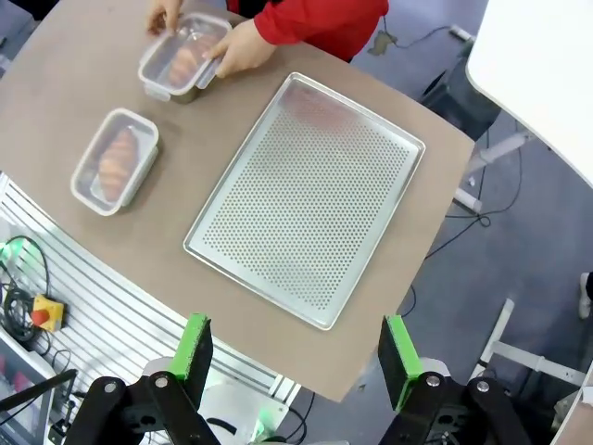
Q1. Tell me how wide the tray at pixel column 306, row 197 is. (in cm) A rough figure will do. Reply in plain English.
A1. The physical width of the tray at pixel column 306, row 197 comes out to 31 centimetres.

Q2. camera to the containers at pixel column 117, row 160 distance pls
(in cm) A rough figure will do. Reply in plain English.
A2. Looking through the camera, the containers at pixel column 117, row 160 is about 57 centimetres away.

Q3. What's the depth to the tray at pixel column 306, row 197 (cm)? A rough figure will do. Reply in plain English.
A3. Measured from the camera, the tray at pixel column 306, row 197 is 61 centimetres away.

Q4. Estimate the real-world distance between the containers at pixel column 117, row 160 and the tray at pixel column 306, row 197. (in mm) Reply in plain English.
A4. The Euclidean distance from the containers at pixel column 117, row 160 to the tray at pixel column 306, row 197 measures 371 millimetres.

